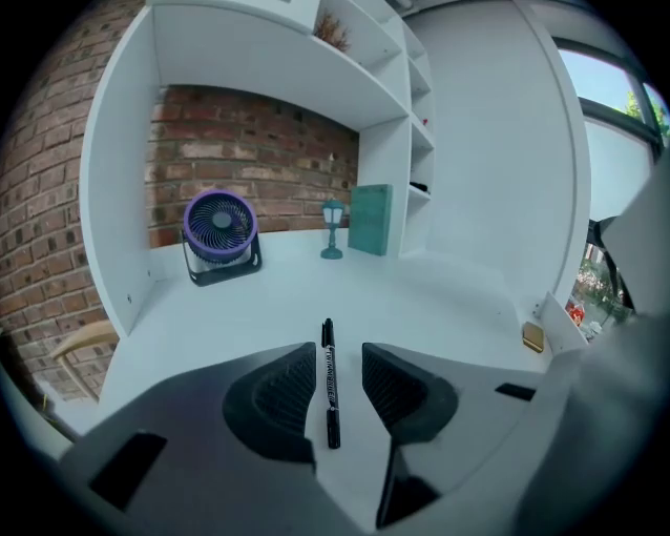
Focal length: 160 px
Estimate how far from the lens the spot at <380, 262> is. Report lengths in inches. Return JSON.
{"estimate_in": 19.3}
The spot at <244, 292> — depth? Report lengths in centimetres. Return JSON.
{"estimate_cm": 26.9}
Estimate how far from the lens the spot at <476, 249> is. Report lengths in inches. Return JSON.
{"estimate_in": 23.6}
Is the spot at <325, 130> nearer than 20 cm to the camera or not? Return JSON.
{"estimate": false}
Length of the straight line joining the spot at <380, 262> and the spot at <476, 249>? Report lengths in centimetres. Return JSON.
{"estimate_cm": 54.0}
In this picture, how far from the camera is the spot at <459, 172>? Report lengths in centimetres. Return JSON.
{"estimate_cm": 52.8}
